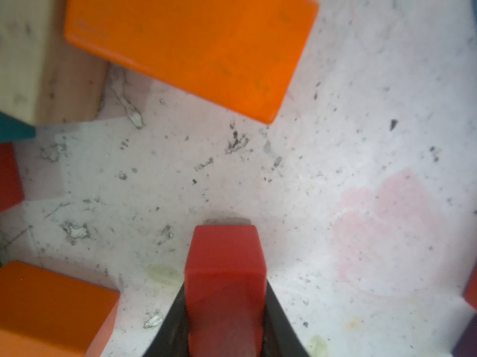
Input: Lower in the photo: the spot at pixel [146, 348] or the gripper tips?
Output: In the photo, the spot at pixel [146, 348] appears lower than the gripper tips.
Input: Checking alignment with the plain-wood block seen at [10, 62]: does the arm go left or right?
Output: left
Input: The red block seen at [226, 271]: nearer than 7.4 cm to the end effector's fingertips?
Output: yes
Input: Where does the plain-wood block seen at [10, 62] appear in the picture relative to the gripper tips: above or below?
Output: In the picture, the plain-wood block seen at [10, 62] is above the gripper tips.
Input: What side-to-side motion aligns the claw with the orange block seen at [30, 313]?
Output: Around 8.6 cm to the left.
